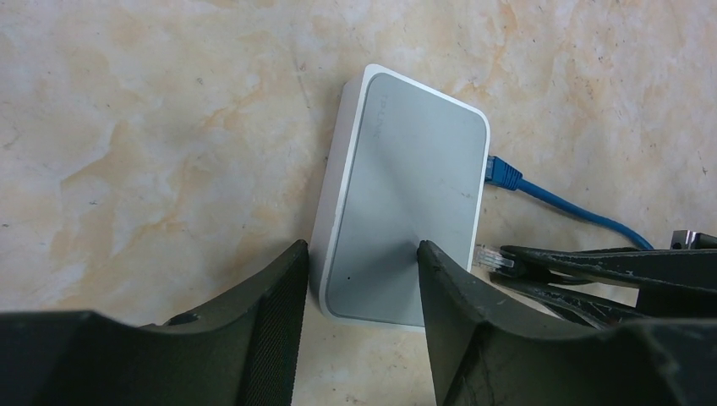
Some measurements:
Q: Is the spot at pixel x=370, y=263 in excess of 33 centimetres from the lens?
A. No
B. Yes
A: A
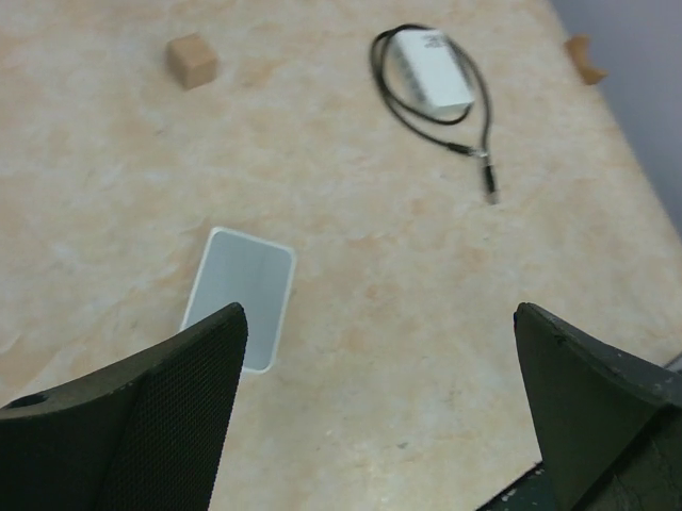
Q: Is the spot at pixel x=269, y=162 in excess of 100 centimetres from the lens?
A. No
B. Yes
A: A
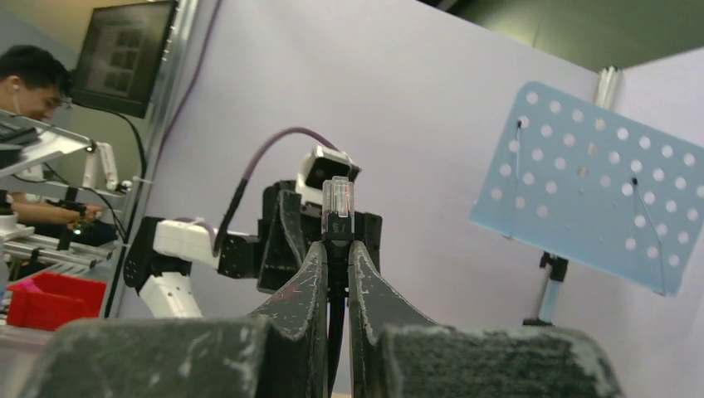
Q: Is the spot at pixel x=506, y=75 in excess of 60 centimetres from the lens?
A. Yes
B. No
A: A
